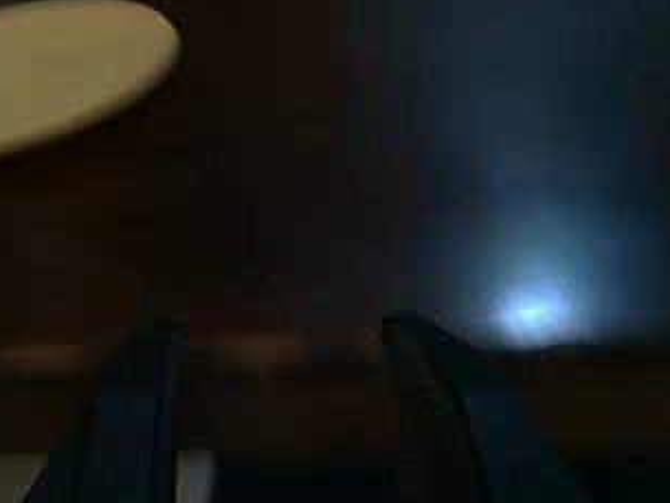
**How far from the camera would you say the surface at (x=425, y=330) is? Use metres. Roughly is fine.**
0.11 m

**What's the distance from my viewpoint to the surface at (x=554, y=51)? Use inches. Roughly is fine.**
18 in

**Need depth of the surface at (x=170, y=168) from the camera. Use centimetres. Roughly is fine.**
41 cm

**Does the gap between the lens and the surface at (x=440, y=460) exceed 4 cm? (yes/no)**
yes

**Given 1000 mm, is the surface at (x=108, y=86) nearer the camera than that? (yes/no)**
yes

